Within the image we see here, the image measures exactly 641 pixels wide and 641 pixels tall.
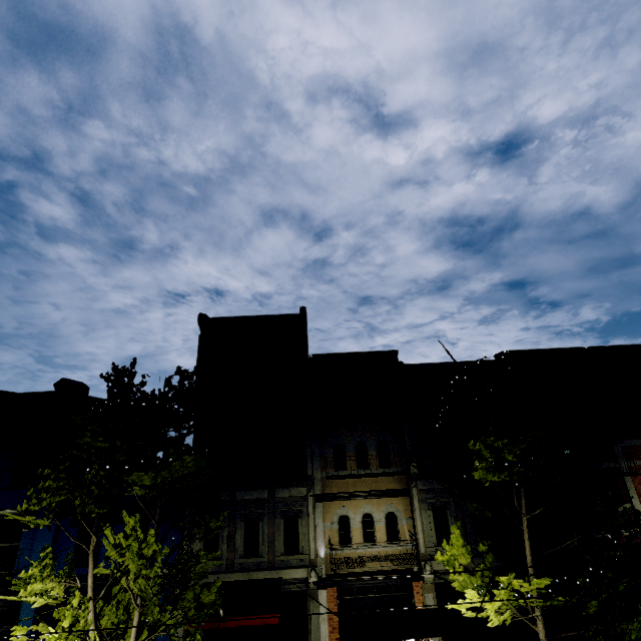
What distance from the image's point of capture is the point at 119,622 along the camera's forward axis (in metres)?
10.0

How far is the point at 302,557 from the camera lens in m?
12.7

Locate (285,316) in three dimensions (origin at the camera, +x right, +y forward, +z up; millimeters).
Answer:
(-1703, 15797, 173)

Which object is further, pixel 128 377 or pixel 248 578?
pixel 248 578

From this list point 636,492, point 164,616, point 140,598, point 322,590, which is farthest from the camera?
point 636,492

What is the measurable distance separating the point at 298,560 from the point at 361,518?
9.58 feet

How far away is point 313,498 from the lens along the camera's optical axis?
13328mm

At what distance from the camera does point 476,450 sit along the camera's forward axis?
362 inches

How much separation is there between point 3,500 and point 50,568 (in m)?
8.28

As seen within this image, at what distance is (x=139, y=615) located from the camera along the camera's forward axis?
9.38 m

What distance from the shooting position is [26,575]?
7844mm

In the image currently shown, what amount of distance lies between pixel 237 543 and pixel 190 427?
6333 mm

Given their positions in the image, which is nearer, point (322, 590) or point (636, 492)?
point (322, 590)

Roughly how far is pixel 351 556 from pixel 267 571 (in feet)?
10.8

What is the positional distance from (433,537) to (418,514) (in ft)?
3.36

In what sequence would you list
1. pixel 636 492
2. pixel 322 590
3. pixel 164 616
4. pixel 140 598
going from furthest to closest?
pixel 636 492 → pixel 322 590 → pixel 164 616 → pixel 140 598

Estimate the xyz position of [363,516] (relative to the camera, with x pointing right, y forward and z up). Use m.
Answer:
(1.79, 13.48, -8.24)

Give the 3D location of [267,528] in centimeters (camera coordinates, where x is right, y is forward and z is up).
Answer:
(-212, 1294, -839)

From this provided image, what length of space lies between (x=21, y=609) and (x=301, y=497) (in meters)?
10.8

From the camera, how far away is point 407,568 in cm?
1273

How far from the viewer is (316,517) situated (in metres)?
13.2

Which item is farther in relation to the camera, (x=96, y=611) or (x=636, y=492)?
(x=636, y=492)

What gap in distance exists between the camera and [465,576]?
9977 millimetres
